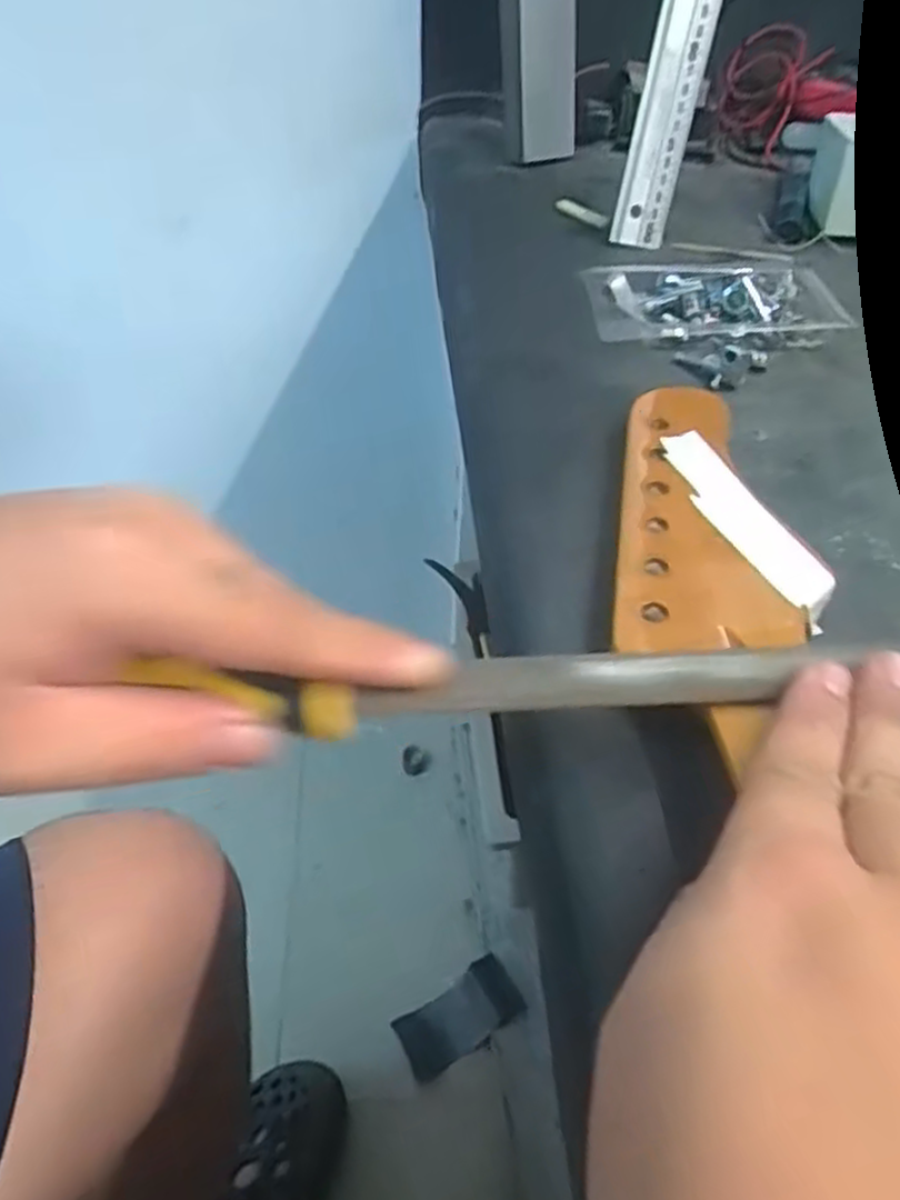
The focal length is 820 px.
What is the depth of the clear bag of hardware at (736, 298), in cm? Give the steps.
Edge pixels: (591, 311), (840, 303)
Actual size ≈ 14.2 cm
Size in pixels = √((840 − 591)² + (311 − 303)²) = 249 px
Depth = focal length × actual size / size in pixels = 820 × 14.2 / 249 = 46.8 cm
